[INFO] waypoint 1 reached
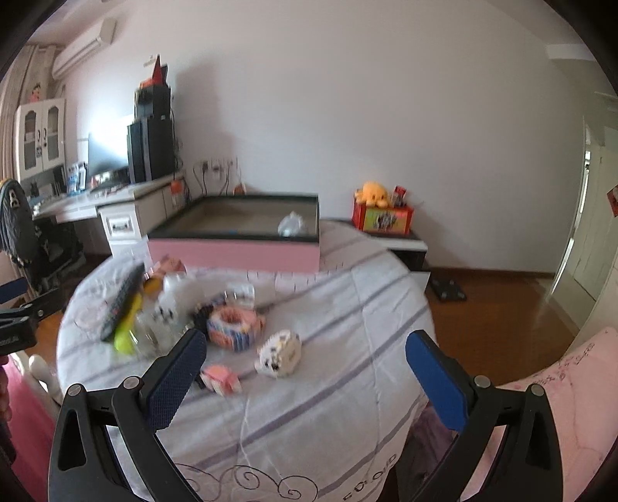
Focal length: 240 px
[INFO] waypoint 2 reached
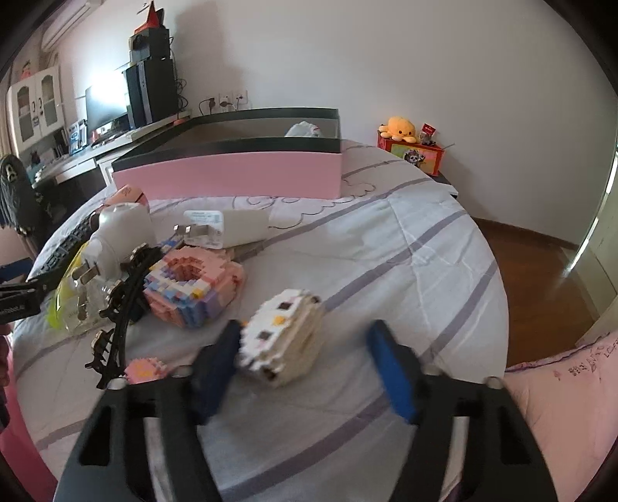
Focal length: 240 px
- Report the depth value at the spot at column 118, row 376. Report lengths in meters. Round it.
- 0.08 metres
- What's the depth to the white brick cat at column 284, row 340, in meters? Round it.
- 0.09 metres
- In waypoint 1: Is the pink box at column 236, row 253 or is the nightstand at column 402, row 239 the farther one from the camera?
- the nightstand
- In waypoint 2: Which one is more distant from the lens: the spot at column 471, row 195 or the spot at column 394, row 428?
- the spot at column 471, row 195
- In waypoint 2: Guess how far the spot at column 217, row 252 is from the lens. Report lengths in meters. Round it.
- 0.14 metres
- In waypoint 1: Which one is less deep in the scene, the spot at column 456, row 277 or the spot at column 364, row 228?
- the spot at column 364, row 228
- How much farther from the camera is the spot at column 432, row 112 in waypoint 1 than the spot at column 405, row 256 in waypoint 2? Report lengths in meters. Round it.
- 0.95 metres
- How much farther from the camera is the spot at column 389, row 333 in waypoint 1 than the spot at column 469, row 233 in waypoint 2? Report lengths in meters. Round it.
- 0.06 metres
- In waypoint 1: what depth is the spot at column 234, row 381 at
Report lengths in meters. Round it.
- 0.17 metres
